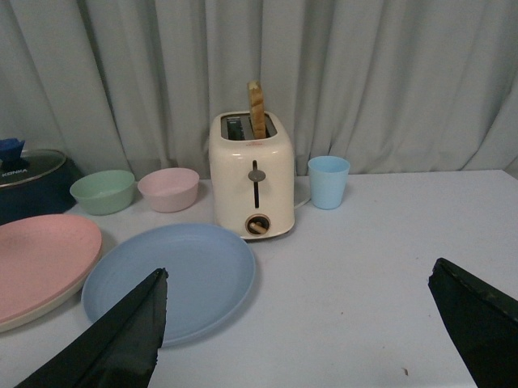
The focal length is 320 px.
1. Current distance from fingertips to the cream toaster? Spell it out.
Thirty-seven centimetres
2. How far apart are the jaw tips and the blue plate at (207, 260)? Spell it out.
Forty-one centimetres
